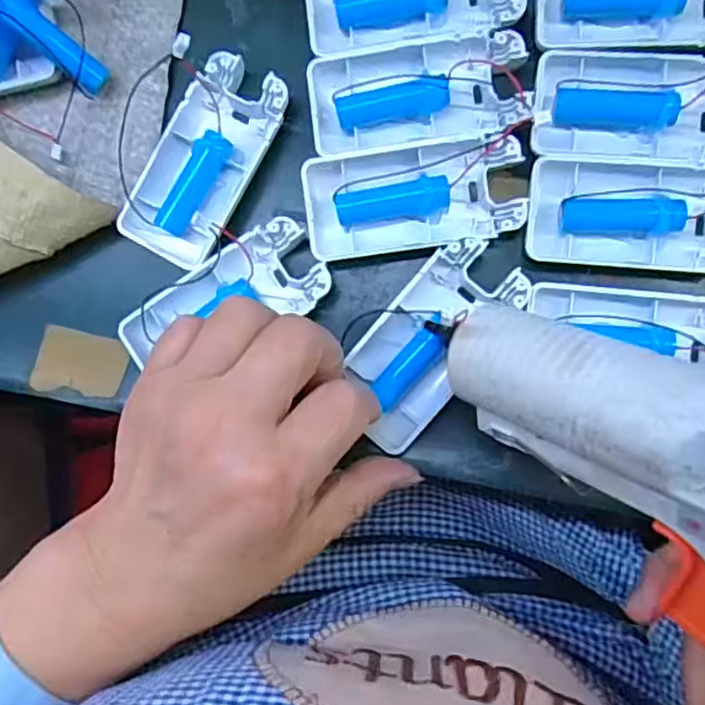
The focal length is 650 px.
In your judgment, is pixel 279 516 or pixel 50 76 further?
pixel 50 76

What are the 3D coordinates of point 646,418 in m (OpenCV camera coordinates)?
(0.084, 0.019, 0.186)

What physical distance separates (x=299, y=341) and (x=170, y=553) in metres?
0.085

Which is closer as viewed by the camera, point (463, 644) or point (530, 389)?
point (530, 389)

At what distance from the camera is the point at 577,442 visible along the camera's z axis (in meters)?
0.205

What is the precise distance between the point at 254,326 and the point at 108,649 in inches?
4.93

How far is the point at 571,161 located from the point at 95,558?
0.246m

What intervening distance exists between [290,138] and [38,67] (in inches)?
4.95

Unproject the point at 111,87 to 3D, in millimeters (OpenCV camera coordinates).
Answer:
(-115, -127, 309)

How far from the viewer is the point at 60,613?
22.9cm

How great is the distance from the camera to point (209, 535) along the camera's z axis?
0.219 meters

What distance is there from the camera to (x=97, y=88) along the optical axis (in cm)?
30.5

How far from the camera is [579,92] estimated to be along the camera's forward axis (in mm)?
277

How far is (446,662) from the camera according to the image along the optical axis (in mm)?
236

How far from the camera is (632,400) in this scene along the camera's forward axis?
0.190 metres

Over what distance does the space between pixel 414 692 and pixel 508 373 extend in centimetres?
10.9

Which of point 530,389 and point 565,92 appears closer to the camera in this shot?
point 530,389

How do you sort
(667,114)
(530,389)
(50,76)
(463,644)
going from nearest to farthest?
(530,389), (463,644), (667,114), (50,76)

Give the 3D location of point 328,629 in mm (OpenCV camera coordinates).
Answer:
(-10, 113, 265)

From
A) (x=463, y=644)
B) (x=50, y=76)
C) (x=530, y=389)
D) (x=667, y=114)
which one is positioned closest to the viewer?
(x=530, y=389)

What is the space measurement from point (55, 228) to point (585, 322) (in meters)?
0.241

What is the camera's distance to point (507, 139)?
27.6 centimetres

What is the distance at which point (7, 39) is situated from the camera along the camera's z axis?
0.298 m
